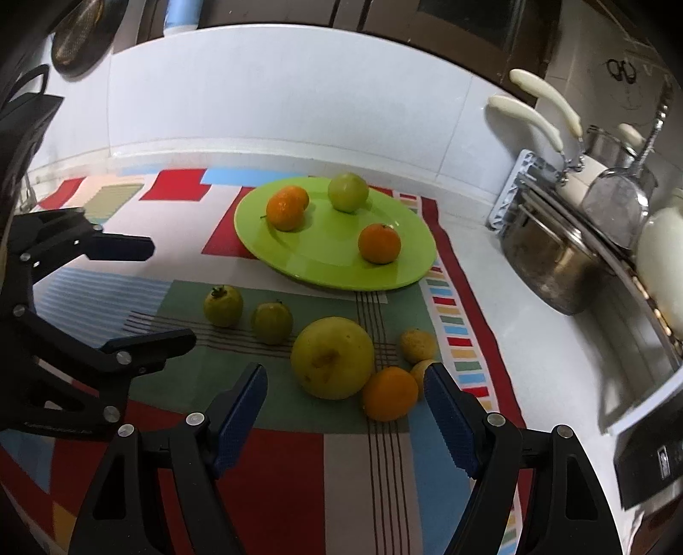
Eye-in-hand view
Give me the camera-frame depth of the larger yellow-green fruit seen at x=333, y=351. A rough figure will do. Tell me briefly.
Roughly 13 centimeters from the viewpoint.

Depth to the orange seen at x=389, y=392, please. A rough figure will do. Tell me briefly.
Roughly 14 centimeters.

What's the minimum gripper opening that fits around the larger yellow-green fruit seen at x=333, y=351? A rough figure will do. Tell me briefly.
It's about 5 centimeters across.

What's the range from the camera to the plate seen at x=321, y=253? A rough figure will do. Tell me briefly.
It's 25 centimeters away.

